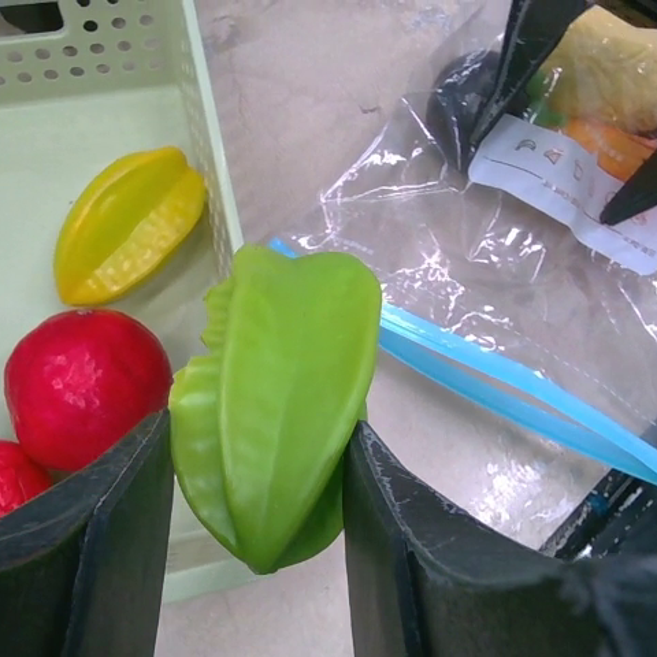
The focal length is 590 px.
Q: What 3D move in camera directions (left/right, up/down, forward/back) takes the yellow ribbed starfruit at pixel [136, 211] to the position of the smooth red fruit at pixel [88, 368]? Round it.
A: left by 0 inches, down by 3 inches, back by 2 inches
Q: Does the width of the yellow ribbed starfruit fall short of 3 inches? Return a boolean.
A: true
